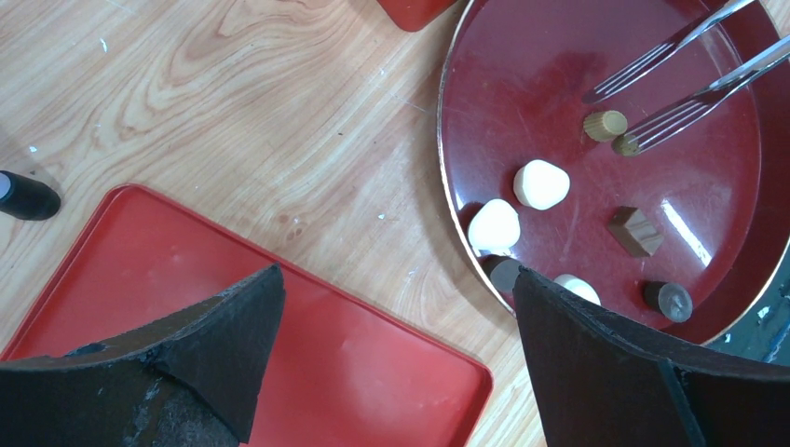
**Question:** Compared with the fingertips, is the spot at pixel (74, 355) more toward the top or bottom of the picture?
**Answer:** Bottom

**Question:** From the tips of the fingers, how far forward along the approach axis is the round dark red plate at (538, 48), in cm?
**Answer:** Approximately 18.7 cm

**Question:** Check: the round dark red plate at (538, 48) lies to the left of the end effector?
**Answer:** No

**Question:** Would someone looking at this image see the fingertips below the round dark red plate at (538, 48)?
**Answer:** Yes

